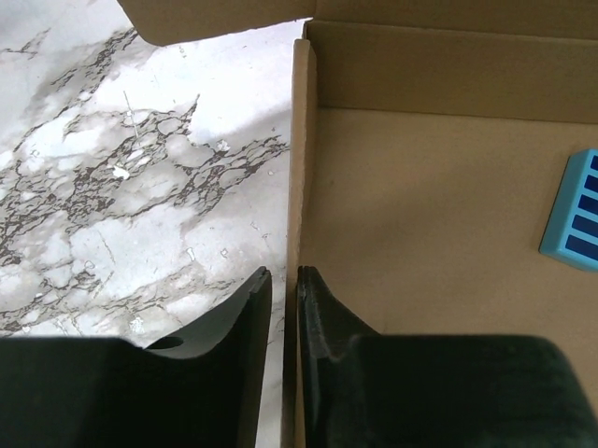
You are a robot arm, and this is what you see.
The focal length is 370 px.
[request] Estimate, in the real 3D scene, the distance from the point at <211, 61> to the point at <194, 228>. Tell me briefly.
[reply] Taking depth into account, the point at <211, 61> and the point at <194, 228> are 92 mm apart.
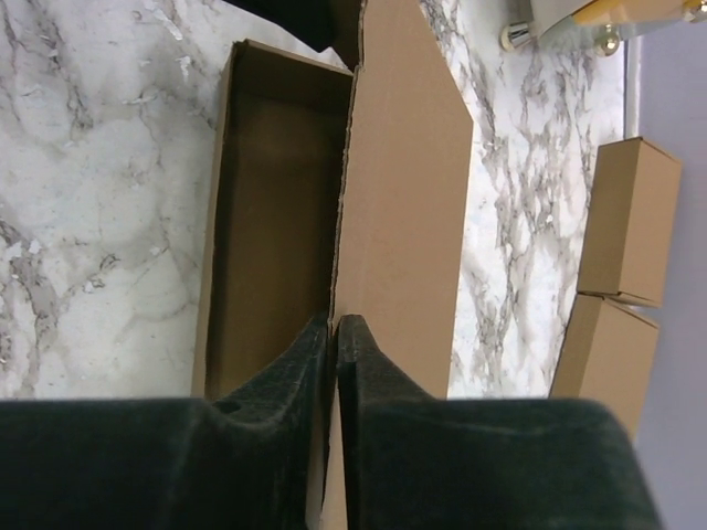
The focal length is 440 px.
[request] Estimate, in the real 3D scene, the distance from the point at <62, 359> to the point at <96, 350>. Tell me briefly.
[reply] Taking depth into account, the point at <62, 359> and the point at <96, 350> are 19 mm apart.
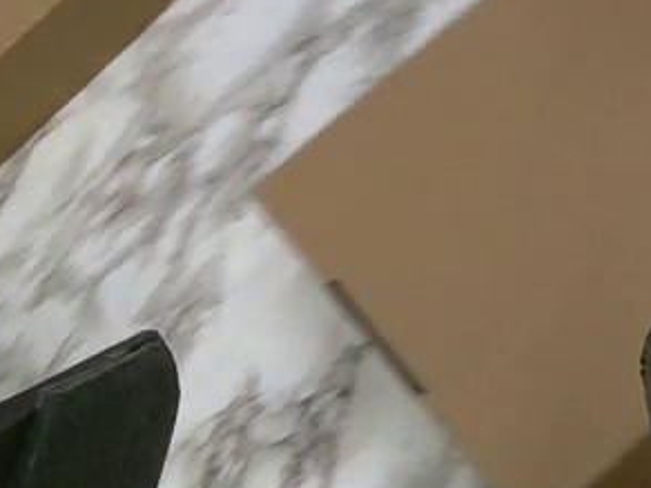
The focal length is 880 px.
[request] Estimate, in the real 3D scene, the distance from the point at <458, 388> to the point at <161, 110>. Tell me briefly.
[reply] Taking depth into account, the point at <458, 388> and the point at <161, 110> are 276 mm apart.
